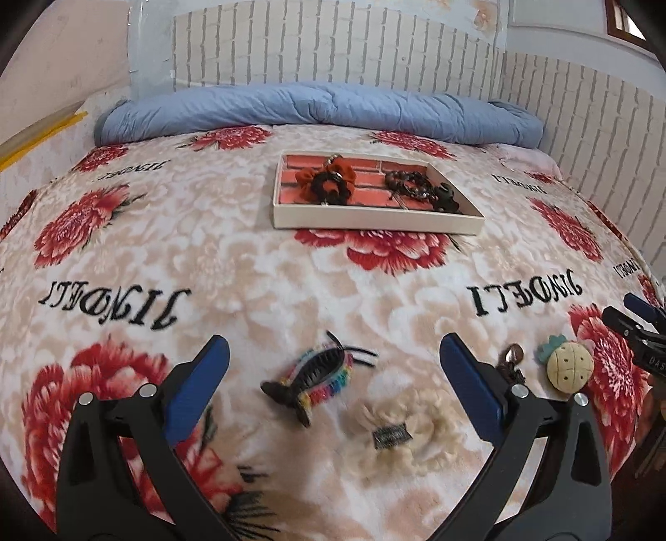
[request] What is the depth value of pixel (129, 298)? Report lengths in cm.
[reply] 22 cm
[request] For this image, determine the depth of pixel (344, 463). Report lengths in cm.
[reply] 13 cm
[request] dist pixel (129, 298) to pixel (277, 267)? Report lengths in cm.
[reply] 18 cm
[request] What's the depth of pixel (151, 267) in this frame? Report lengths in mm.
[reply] 255 mm
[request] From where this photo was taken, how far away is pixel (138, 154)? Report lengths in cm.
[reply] 59 cm
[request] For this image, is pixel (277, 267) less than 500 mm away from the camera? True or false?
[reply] true
